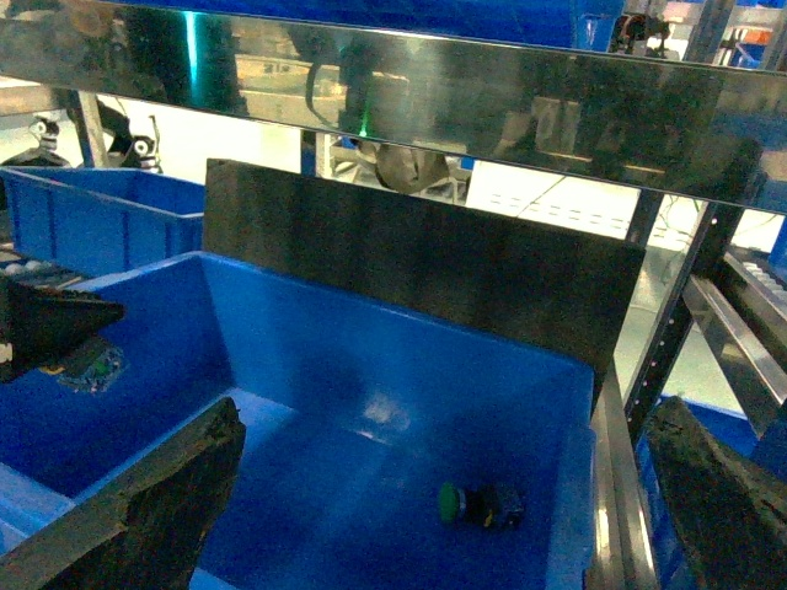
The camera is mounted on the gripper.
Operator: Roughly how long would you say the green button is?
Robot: 80 mm.
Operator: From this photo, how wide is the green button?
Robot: 37 mm.
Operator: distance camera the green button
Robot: 471 mm.
